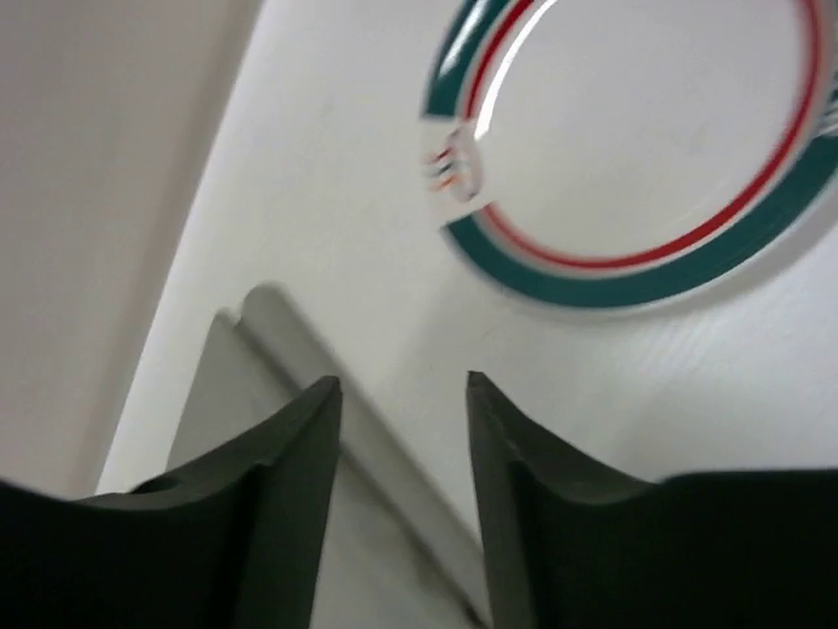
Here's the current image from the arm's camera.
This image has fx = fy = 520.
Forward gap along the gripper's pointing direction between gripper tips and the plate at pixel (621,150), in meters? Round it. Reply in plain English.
The approach-axis offset between the TCP and the plate at pixel (621,150) is 0.13 meters.
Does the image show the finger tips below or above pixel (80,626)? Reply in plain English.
The finger tips appear above pixel (80,626) in the image.
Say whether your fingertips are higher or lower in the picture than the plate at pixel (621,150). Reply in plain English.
In the picture, the fingertips appear lower than the plate at pixel (621,150).
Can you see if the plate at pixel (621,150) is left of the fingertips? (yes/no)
no
